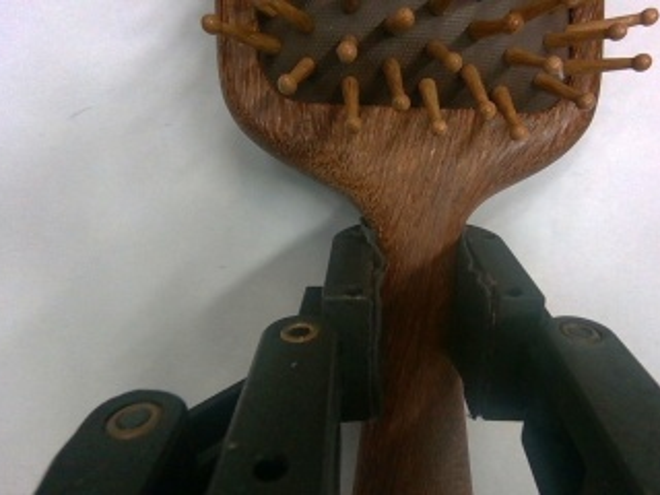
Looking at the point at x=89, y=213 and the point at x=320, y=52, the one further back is the point at x=89, y=213.
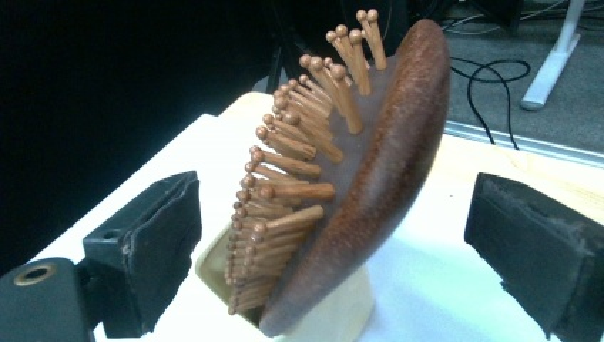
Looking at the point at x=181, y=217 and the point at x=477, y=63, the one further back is the point at x=477, y=63.
